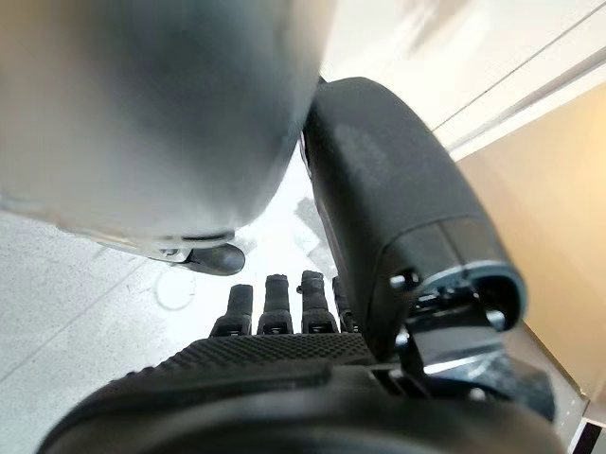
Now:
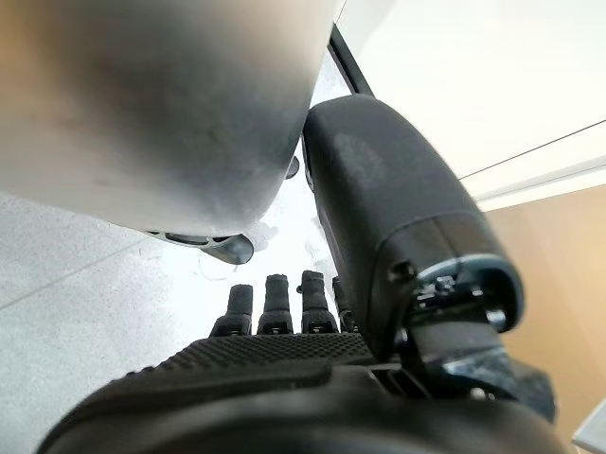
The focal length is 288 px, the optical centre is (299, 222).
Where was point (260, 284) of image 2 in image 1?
[259, 285]
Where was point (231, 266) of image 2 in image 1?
[225, 278]
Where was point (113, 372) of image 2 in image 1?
hidden
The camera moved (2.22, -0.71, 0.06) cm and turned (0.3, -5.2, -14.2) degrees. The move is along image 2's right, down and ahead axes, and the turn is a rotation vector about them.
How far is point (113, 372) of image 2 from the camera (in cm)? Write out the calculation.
Match in image 1: hidden, so can't triangulate
Depth ≈ 55.6 cm
